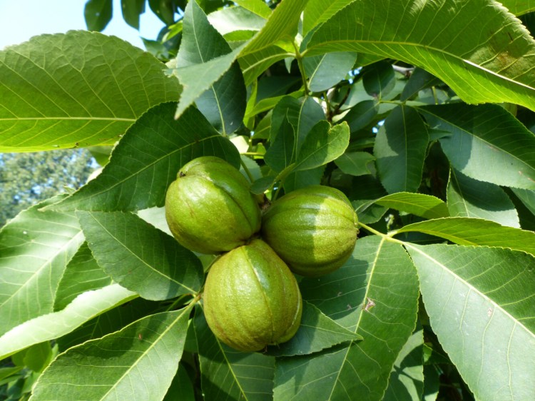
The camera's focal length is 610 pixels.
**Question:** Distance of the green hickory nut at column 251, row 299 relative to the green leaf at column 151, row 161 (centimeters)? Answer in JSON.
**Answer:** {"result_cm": 7.8}

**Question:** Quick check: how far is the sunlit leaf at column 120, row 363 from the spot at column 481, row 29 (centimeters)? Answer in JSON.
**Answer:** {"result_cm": 21.1}

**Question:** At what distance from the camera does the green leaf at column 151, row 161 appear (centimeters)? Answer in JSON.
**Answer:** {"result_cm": 27.0}

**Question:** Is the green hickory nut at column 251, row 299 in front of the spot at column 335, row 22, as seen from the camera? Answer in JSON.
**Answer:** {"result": true}

